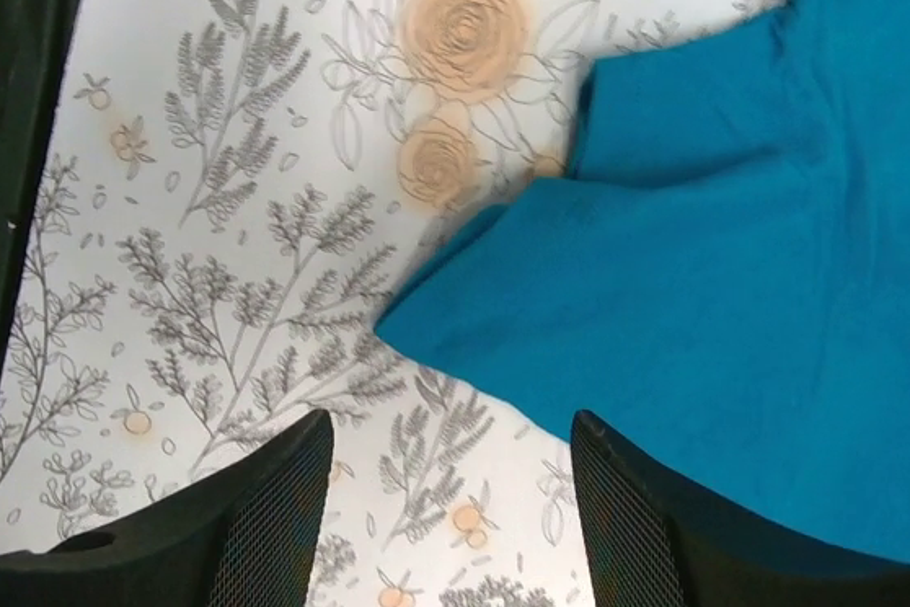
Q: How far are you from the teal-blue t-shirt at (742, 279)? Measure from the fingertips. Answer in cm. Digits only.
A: 14.7
